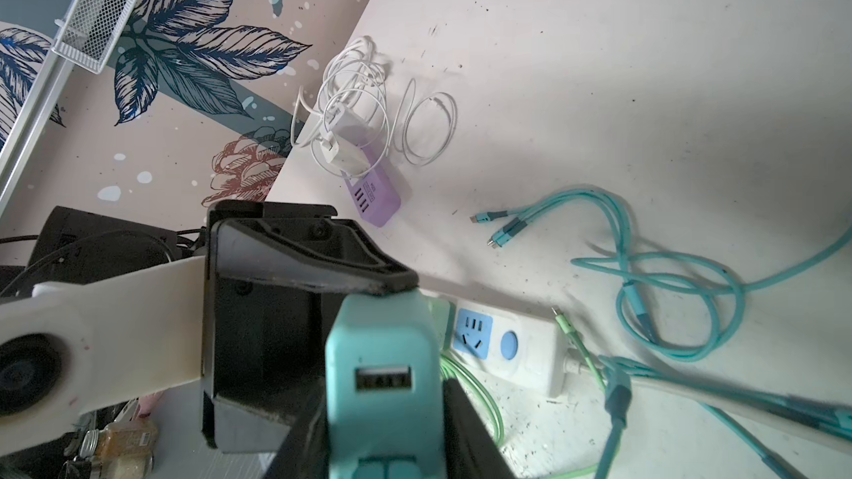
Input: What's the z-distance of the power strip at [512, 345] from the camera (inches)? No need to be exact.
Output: 11 in.
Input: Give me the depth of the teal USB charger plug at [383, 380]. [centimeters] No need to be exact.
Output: 7 cm.
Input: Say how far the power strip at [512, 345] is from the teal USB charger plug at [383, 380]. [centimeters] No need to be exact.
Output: 23 cm.
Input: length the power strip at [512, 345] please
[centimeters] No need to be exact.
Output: 9 cm.
